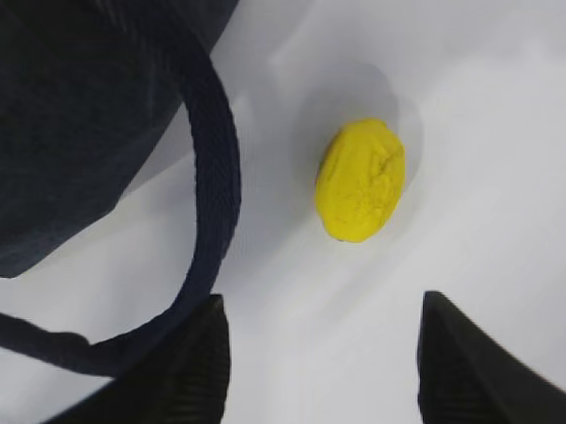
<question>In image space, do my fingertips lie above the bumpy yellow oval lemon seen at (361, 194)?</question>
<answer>No.</answer>
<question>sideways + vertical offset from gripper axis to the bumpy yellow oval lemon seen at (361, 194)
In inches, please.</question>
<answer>1.0 in right; 1.1 in down.</answer>
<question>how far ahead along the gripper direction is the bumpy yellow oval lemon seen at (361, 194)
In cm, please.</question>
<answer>15.8 cm.</answer>
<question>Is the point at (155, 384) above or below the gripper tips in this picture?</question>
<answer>Below.</answer>
